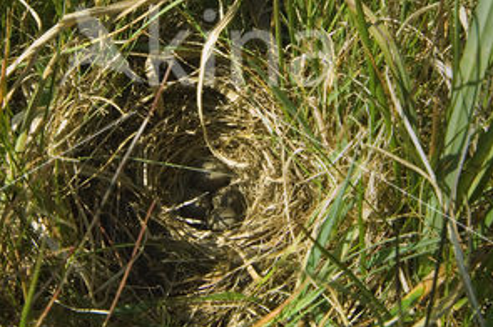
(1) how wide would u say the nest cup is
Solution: ~0.111 m
